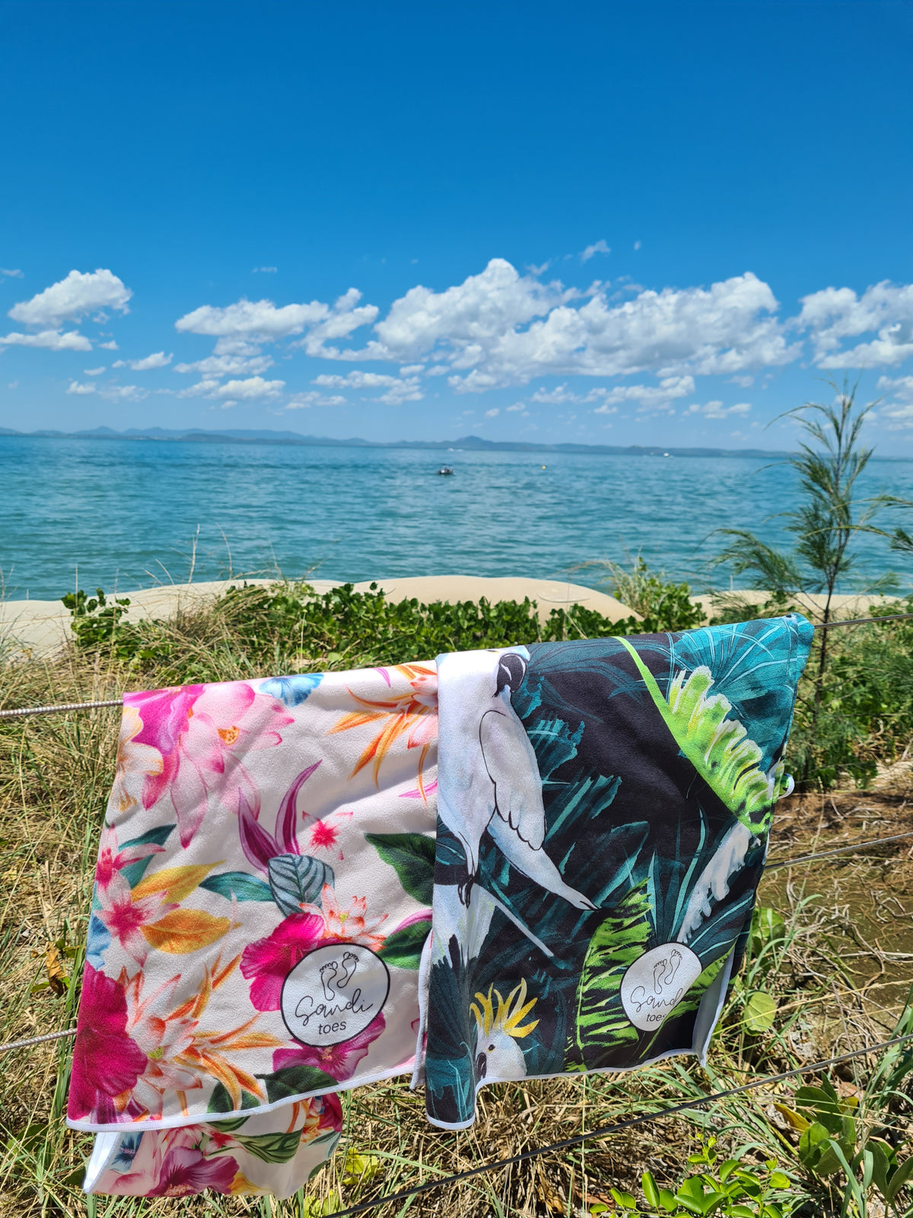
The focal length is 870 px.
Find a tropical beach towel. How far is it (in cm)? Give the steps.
Position in the image: (259, 905)
Opposite edges: (149, 1175), (342, 675)
Span in the image = sqrt((342 - 149)^2 + (1175 - 675)^2) = 536 px
True span ≈ 78.0 cm
Depth = focal length * true span / span in the image = 870 * 78.0 / 536 = 126.6 cm
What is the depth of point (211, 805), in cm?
121.4
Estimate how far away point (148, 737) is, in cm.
119.1
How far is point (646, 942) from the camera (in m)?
1.479
